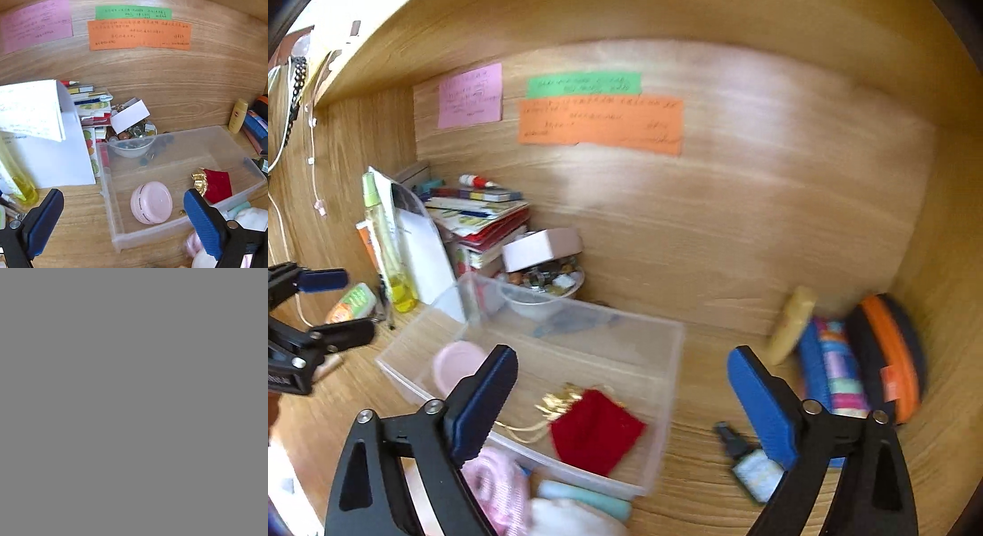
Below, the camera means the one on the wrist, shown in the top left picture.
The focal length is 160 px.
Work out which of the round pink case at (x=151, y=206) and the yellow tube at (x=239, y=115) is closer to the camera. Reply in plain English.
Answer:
That would be the round pink case.
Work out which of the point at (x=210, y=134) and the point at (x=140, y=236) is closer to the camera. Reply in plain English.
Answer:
That would be the point at (x=140, y=236).
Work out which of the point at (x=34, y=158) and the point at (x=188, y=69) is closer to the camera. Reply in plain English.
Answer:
That would be the point at (x=34, y=158).
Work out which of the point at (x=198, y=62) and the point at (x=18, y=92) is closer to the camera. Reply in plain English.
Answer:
That would be the point at (x=18, y=92).
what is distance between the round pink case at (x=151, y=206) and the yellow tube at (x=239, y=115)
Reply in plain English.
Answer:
Estimated: 14 in.
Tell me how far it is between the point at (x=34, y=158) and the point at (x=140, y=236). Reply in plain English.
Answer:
8 in
